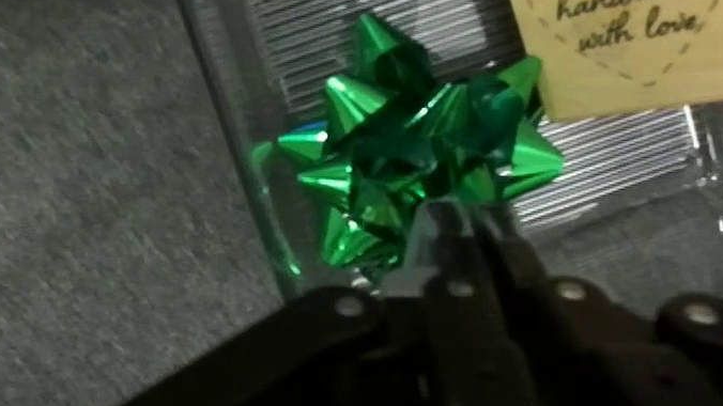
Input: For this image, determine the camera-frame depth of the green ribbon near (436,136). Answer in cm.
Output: 17.5 cm
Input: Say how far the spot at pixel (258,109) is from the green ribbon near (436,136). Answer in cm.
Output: 5.4 cm
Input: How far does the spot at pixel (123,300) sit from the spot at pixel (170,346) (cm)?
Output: 1.8 cm
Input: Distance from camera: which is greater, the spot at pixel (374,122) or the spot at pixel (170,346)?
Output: The spot at pixel (170,346)
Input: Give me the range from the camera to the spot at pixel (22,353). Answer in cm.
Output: 21.5 cm
